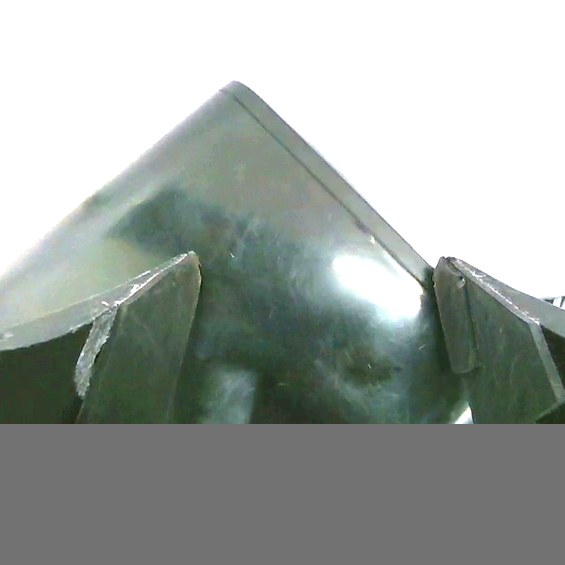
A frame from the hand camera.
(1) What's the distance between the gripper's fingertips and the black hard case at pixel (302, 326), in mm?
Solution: Approx. 21 mm
